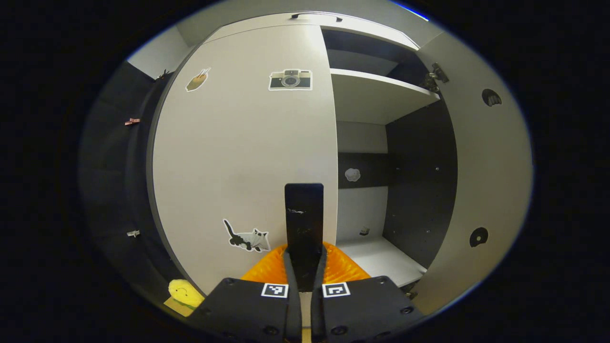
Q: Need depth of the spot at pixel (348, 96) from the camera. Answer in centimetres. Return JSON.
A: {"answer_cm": 26.2}
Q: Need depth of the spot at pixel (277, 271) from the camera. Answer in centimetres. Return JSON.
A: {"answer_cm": 8.4}
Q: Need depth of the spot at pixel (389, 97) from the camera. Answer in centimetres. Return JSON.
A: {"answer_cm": 23.7}
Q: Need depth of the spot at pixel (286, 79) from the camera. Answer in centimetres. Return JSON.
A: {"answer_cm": 14.5}
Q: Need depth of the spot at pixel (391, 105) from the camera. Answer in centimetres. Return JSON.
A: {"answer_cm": 27.4}
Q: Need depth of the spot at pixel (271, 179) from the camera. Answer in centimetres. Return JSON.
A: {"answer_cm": 14.9}
